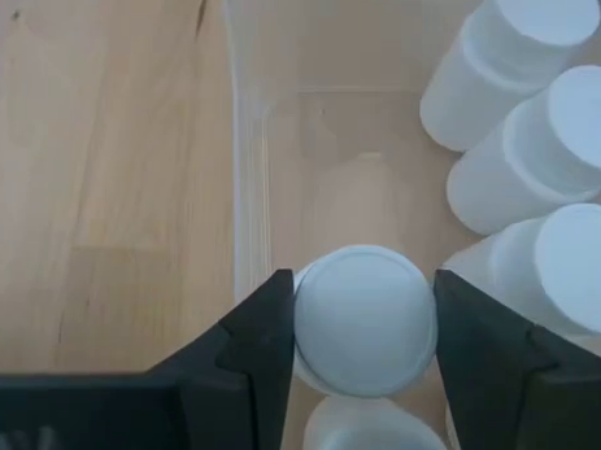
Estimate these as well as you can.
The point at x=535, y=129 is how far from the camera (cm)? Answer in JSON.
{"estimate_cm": 12.4}

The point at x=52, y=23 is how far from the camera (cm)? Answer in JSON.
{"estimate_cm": 20.5}

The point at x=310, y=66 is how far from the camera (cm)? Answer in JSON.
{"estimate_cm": 20.6}

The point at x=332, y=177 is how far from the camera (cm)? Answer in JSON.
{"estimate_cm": 19.0}

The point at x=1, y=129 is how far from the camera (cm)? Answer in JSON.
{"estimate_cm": 18.9}

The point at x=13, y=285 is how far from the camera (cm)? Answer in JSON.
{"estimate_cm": 17.1}

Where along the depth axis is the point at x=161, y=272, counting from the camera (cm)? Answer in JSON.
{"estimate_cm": 17.5}

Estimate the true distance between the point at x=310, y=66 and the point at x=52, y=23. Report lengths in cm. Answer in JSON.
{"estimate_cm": 12.5}

